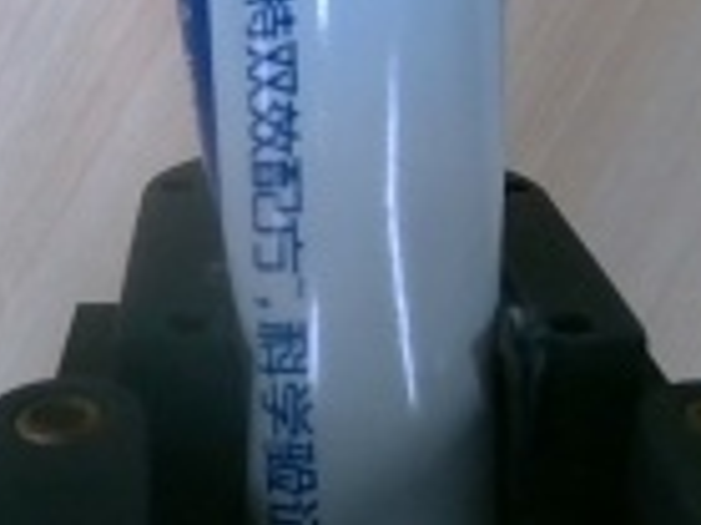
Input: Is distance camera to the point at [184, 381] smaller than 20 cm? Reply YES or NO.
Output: YES.
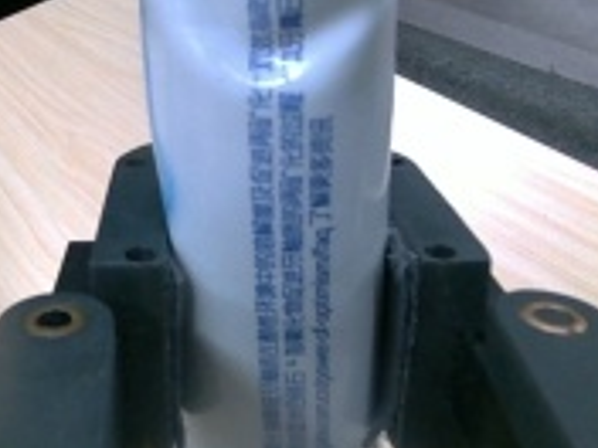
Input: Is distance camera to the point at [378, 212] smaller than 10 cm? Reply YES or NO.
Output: YES.
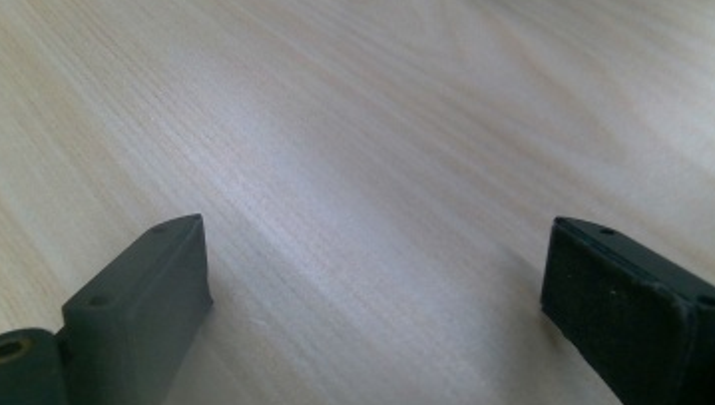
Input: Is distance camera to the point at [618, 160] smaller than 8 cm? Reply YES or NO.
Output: NO.
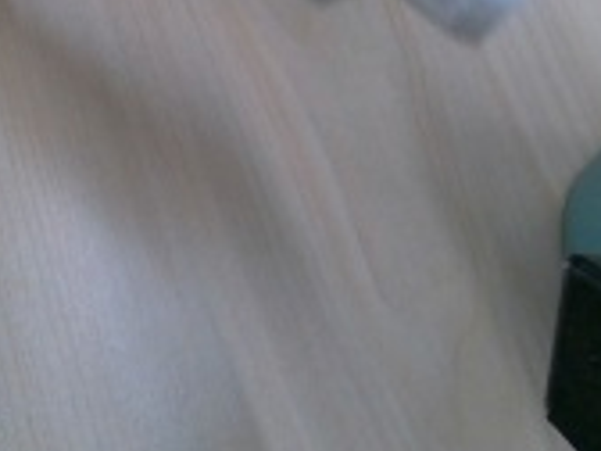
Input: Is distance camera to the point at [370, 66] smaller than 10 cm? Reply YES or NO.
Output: NO.
